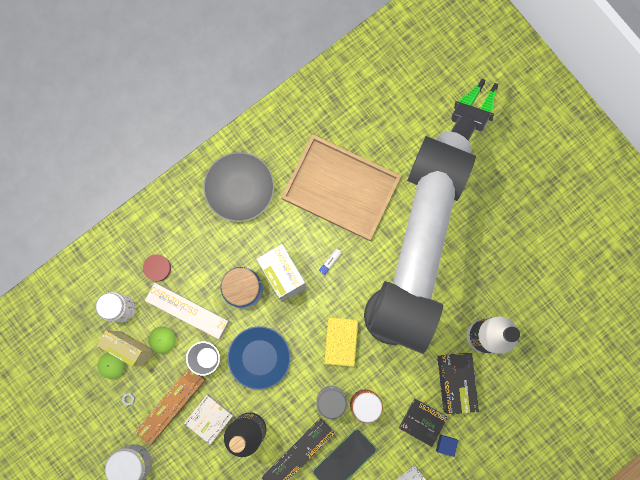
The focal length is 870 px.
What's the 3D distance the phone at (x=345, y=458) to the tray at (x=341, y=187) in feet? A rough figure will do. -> 2 feet
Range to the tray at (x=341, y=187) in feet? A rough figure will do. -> 7 feet
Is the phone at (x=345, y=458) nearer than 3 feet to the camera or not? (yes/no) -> no
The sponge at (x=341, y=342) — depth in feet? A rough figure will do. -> 6 feet
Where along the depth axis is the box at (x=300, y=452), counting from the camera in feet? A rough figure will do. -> 6 feet
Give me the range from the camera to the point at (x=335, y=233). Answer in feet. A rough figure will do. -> 7 feet
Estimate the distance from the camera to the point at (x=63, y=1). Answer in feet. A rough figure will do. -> 9 feet
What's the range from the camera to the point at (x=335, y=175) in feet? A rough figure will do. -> 7 feet
